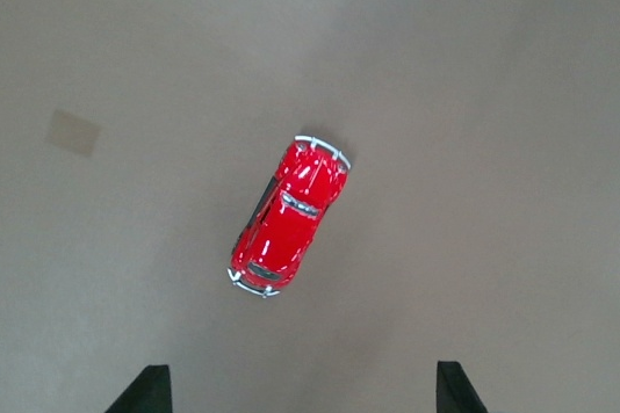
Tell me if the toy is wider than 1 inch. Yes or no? Yes
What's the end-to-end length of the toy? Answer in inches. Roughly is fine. 5
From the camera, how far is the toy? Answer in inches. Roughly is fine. 11
